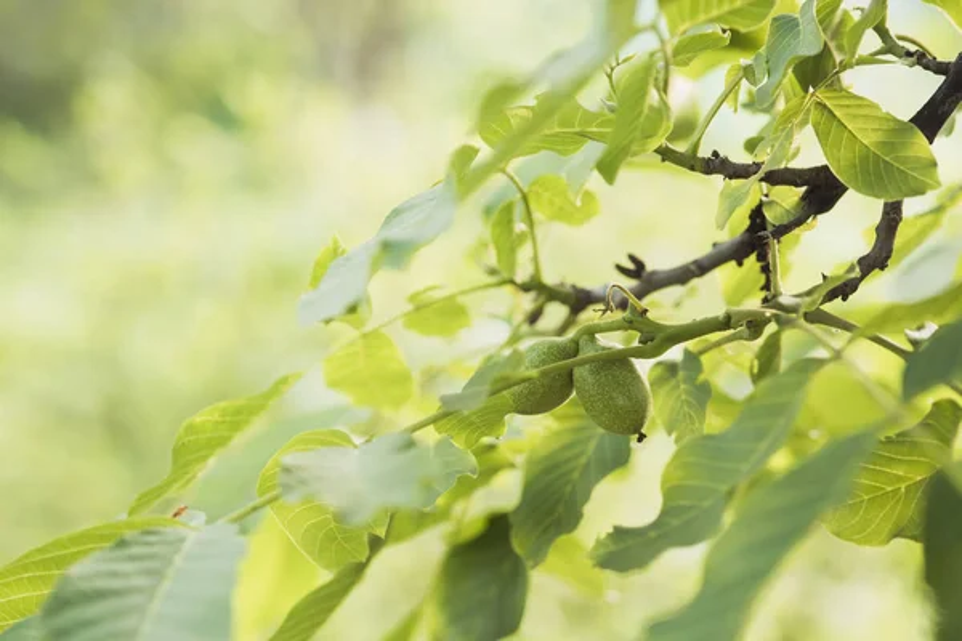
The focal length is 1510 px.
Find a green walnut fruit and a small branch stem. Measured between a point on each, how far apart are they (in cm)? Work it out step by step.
Green walnut fruit: at (611, 390), depth ~ 60.1 cm
Small branch stem: at (528, 221), depth ~ 69.9 cm
Gap across the image ~ 7.9 cm
Depth gap = 69.9 - 60.1 = 9.8 cm
Straight-line distance = sqrt(gap across the image**2 + depth gap**2) = sqrt(7.9**2 + 9.8**2) = 12.6 cm
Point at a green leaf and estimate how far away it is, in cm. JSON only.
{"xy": [711, 473], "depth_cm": 50.2}
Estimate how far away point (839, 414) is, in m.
0.769
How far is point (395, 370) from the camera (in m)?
0.744
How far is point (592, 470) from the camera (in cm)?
65.7
